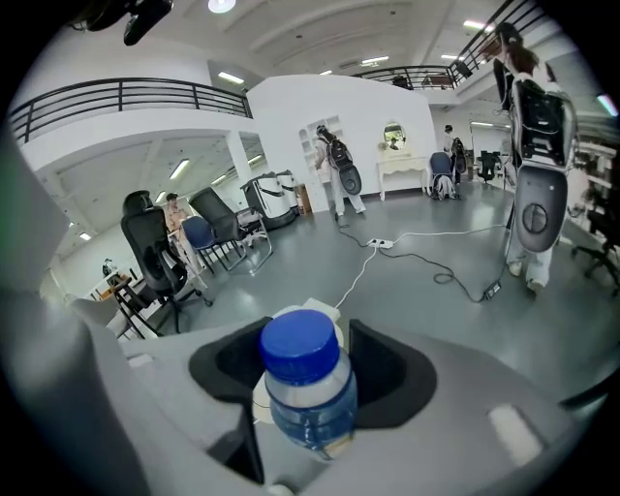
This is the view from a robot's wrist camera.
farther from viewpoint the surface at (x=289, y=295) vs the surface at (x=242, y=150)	surface at (x=242, y=150)
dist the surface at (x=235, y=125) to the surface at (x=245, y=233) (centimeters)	313
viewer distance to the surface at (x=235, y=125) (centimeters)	262
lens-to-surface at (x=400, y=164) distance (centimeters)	230
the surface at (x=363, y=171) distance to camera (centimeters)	296
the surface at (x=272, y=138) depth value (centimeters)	317
